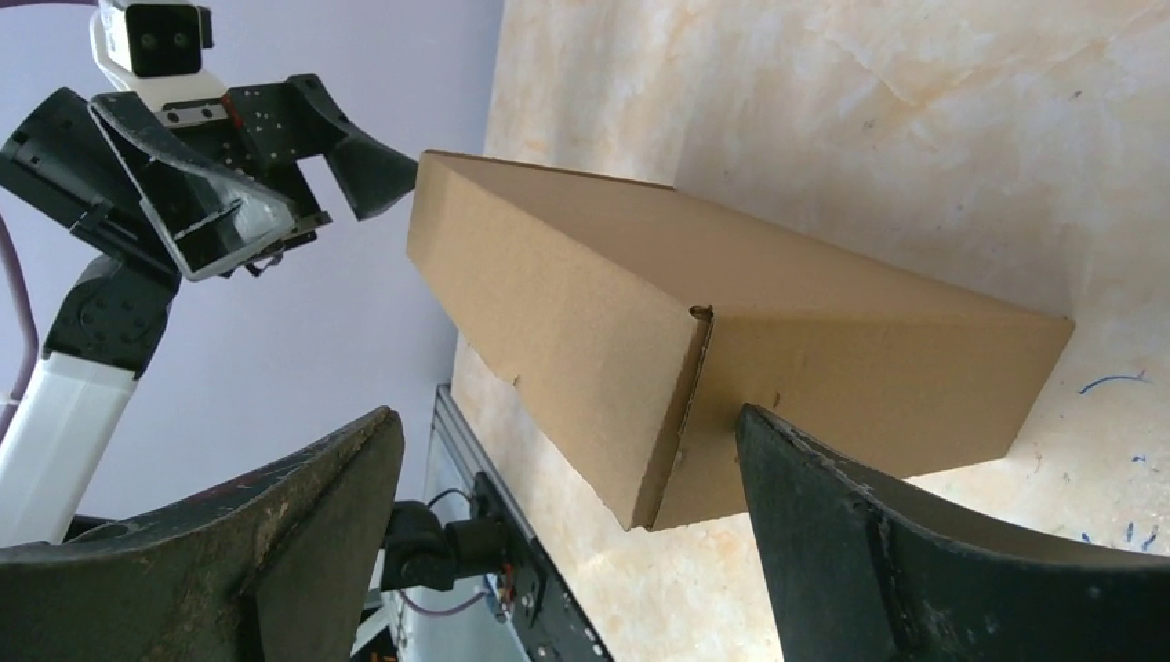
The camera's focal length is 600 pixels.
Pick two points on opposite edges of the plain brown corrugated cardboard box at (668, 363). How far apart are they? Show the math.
Real size ≈ 24.4 cm
Edges: (429, 284), (968, 464)
Apparent size = √((968 − 429)² + (464 − 284)²) = 568 px
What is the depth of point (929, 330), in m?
0.18
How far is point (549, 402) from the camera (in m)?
0.19
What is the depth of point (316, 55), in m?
0.68
